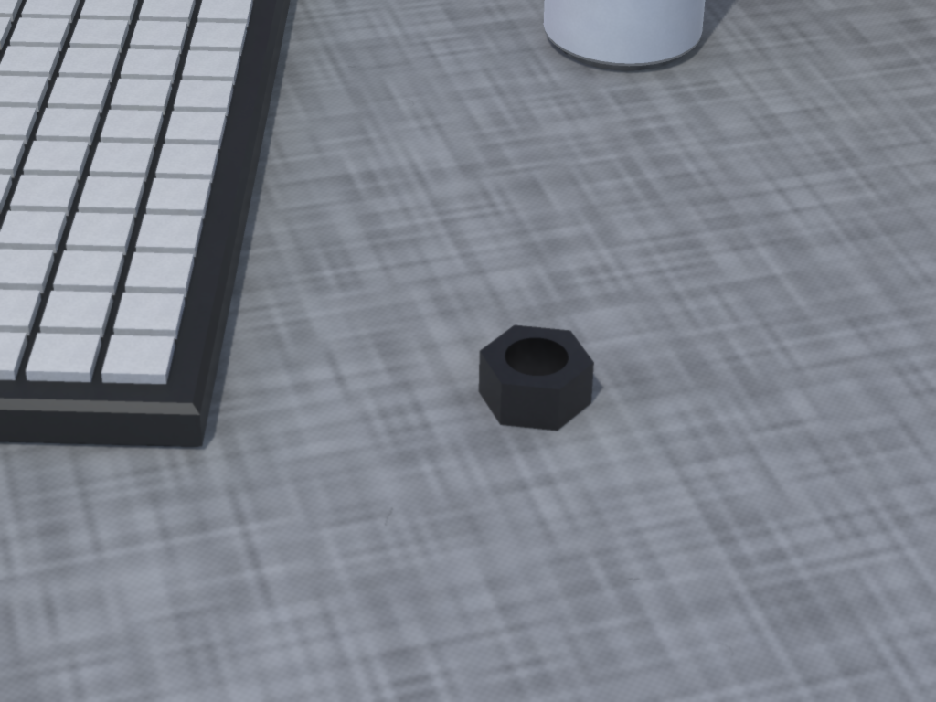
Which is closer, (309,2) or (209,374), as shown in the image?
(209,374)

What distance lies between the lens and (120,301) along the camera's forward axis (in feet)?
1.81

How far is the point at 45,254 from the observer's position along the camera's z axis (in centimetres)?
56.4

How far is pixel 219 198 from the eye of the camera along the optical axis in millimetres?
594

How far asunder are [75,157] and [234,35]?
8.5cm

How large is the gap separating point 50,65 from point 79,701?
25.8 centimetres

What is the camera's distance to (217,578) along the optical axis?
1.600ft

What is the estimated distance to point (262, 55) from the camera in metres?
0.66

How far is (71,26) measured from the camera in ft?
2.21

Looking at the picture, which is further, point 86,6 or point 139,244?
point 86,6

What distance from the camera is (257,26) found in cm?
67.7

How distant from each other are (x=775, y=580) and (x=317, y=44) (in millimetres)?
287

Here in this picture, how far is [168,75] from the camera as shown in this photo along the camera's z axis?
64.5cm

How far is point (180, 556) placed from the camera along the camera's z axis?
0.49m

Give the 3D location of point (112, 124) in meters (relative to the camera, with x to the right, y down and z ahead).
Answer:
(-0.105, -0.067, 0.620)

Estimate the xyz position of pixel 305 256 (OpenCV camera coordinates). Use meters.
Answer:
(-0.046, -0.027, 0.596)

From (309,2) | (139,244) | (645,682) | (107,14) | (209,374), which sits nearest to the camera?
(645,682)

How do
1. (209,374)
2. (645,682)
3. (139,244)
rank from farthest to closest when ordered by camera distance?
(139,244) → (209,374) → (645,682)

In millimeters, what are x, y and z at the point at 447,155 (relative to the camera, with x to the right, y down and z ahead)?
(-6, -60, 641)

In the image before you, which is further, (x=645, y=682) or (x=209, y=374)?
(x=209, y=374)

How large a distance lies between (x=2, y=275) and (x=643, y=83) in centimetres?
22.9

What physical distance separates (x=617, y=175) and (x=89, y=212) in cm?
16.0

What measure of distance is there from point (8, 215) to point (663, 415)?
0.623 ft
